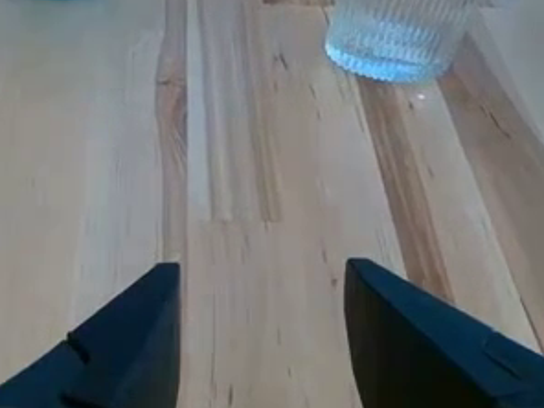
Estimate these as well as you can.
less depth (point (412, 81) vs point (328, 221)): point (328, 221)
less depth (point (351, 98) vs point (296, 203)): point (296, 203)
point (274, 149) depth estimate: 0.28 m
